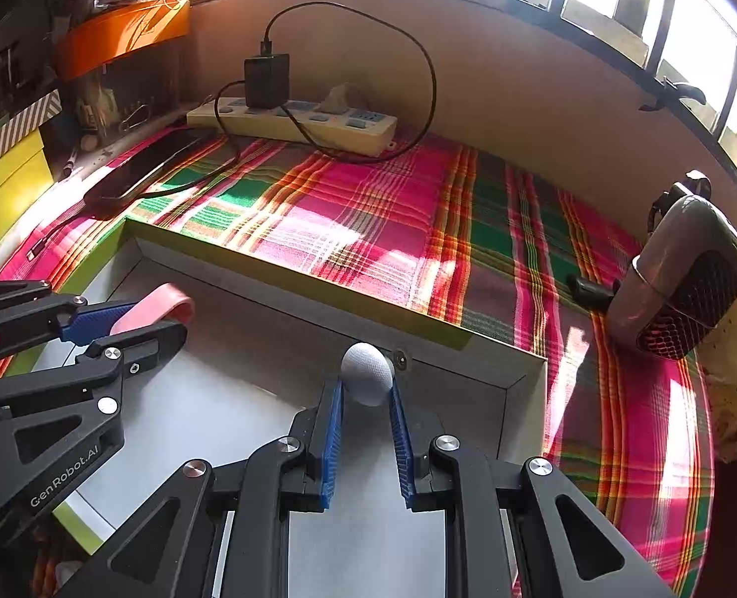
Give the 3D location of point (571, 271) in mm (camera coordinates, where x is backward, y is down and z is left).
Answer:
(-221, -25, -174)

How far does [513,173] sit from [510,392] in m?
0.289

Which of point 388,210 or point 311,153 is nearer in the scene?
point 388,210

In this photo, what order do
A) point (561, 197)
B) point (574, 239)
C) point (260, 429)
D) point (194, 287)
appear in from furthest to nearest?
point (561, 197) > point (574, 239) > point (194, 287) > point (260, 429)

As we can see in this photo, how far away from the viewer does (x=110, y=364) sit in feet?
0.263

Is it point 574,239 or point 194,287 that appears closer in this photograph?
point 194,287

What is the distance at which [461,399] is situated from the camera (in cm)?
13.7

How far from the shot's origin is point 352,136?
26.5cm

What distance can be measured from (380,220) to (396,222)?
0.012m

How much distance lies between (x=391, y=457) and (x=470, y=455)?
58mm

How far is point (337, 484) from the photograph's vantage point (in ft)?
0.354

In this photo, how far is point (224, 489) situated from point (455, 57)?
416 millimetres

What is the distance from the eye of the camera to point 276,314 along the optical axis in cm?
15.2

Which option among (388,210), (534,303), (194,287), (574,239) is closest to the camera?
(194,287)

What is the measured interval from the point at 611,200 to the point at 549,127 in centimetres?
13.4

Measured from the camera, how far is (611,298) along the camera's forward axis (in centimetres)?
19.5

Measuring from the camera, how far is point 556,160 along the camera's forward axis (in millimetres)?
310

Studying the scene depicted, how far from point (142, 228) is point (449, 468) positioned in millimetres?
189

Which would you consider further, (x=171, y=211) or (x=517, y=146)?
(x=517, y=146)

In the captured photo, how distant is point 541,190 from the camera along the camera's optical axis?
12.15 inches

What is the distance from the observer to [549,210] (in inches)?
11.02

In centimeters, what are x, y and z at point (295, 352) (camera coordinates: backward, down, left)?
(-14.1, 2.5, 3.5)

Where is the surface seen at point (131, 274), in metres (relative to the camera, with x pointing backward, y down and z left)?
(-0.154, -0.017, 0.153)
